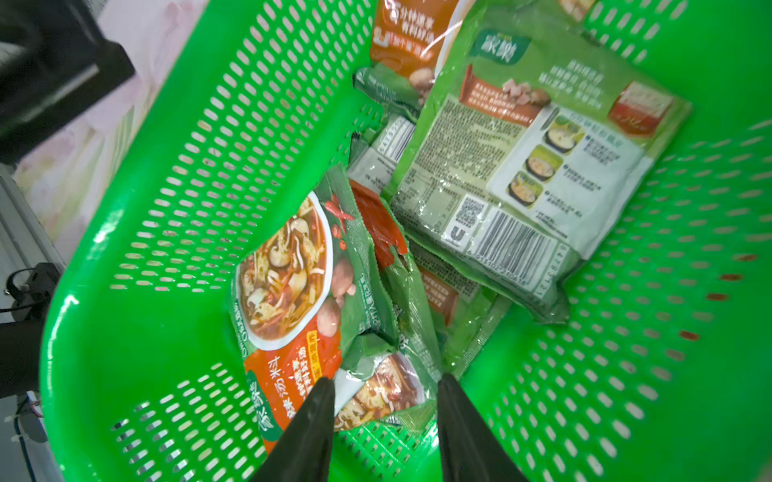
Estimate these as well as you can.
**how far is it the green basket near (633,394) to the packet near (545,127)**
12.2 cm

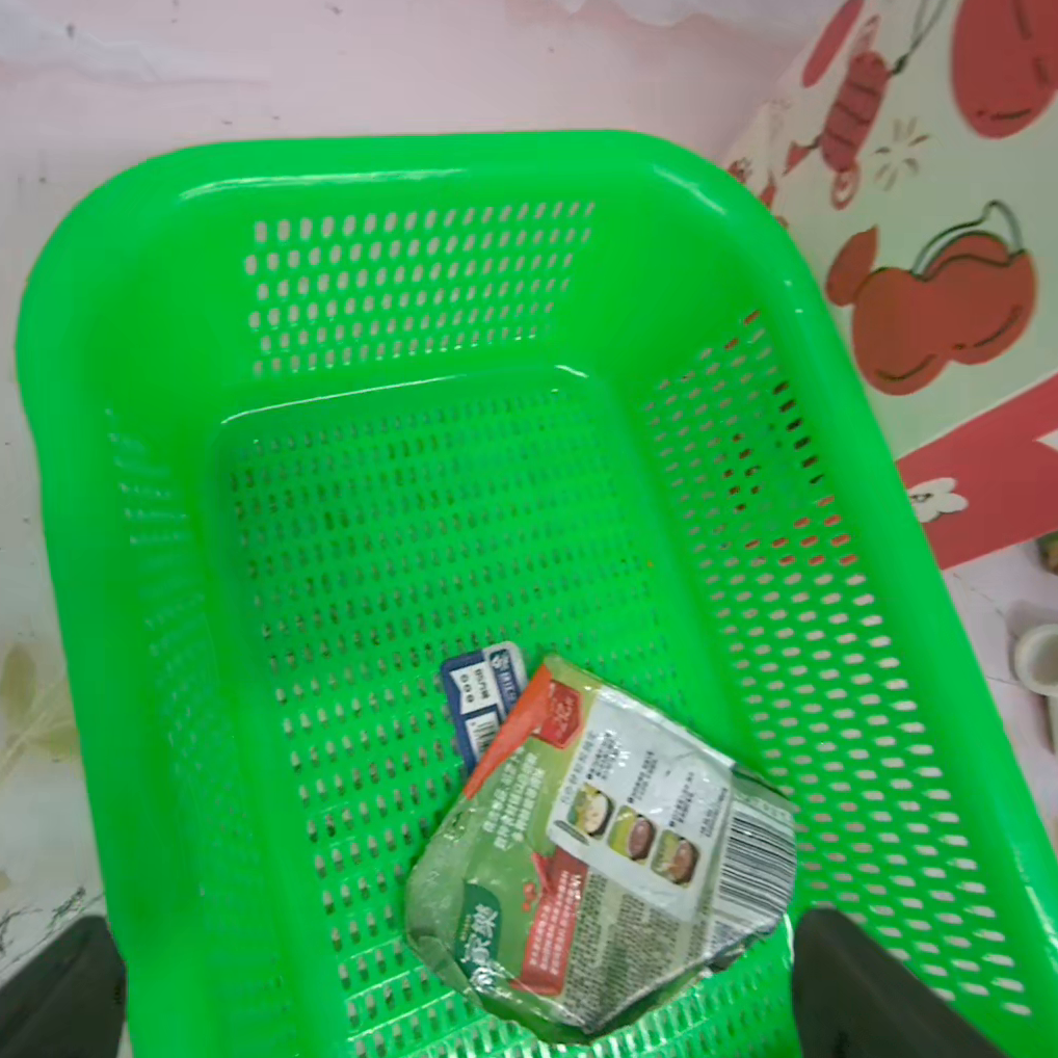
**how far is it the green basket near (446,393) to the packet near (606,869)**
19.6 cm

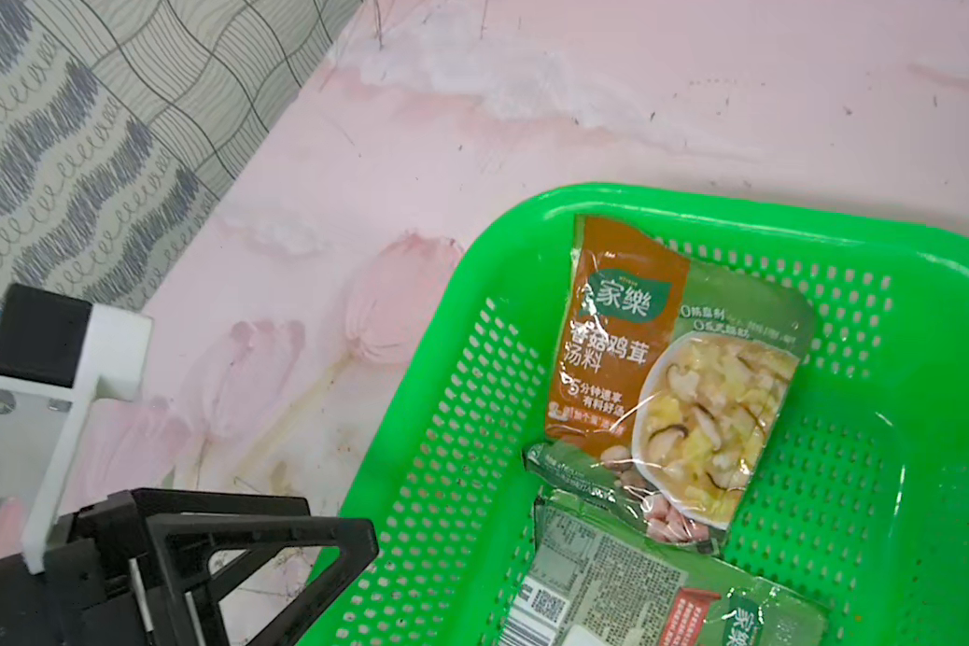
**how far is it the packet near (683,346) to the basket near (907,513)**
13.0 cm

